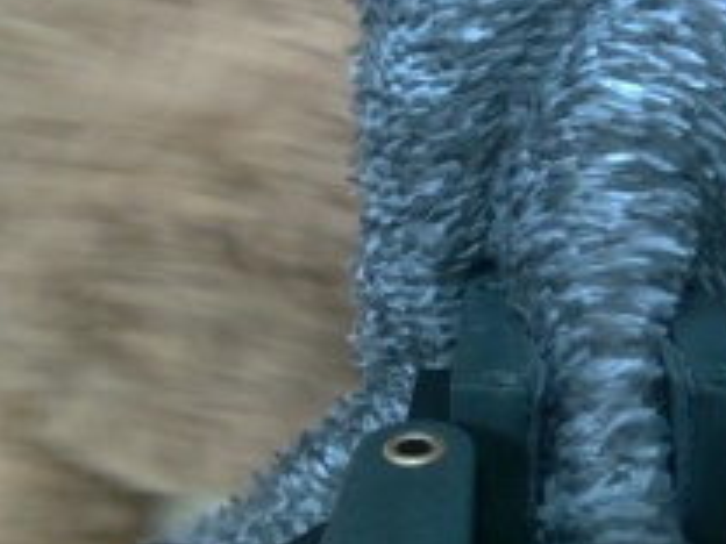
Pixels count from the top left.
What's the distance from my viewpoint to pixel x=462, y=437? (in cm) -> 7.1 centimetres
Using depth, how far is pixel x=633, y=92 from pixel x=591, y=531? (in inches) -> 1.9 inches
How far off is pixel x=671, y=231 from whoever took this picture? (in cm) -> 8.2 centimetres
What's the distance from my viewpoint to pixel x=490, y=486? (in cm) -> 7.5 centimetres
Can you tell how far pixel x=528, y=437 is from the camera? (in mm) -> 75 millimetres
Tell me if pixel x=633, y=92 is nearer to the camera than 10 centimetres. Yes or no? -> Yes
